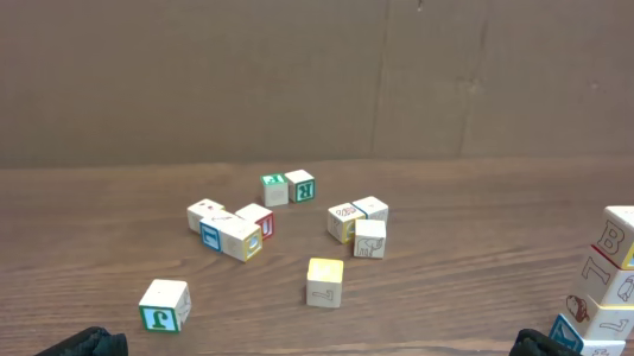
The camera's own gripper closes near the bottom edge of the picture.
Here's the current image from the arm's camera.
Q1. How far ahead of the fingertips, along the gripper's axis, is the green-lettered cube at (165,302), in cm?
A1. 16.9 centimetres

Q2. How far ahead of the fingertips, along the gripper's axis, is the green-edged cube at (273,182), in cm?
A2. 38.1 centimetres

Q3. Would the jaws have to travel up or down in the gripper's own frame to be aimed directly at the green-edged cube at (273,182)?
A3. Down

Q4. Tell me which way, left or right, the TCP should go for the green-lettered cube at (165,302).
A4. Left

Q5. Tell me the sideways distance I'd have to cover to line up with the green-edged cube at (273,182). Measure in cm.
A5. 3.7 centimetres left

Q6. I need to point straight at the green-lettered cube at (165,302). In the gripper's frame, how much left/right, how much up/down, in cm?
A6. 10.7 centimetres left, 12.1 centimetres down

